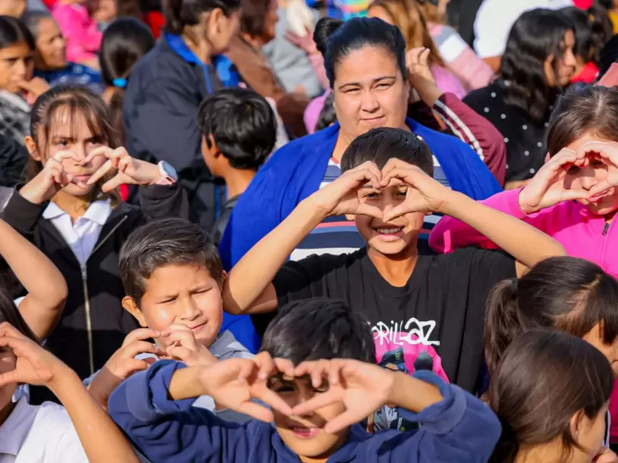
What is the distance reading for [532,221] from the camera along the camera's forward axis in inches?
138

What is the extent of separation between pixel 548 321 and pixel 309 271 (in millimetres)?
748

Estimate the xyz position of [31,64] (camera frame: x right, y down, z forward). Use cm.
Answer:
(-158, -95, 605)

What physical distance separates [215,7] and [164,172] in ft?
7.70

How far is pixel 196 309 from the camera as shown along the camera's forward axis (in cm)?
308

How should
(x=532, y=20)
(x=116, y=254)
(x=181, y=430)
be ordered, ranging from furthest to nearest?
1. (x=532, y=20)
2. (x=116, y=254)
3. (x=181, y=430)

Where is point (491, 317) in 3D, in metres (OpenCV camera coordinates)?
(0.50, 0.24, 2.93)

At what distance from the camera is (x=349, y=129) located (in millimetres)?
3777

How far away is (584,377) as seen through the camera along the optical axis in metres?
2.47

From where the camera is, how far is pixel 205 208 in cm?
537

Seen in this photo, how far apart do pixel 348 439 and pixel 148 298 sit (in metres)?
0.91

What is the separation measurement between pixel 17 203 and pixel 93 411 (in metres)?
1.38

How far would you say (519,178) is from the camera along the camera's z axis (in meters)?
5.16

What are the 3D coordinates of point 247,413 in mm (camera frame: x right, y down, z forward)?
(-130, 385, 2251)

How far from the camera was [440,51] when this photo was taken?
6.47 m

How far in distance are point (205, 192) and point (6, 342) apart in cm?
289

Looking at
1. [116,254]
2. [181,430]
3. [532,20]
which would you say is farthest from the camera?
[532,20]

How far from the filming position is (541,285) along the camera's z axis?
2.92 metres

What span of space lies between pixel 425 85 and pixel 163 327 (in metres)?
2.02

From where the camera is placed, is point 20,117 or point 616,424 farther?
point 20,117

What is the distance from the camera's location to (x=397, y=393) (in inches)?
89.6

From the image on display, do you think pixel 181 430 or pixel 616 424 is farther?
pixel 616 424

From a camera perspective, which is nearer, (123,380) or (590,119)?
(123,380)
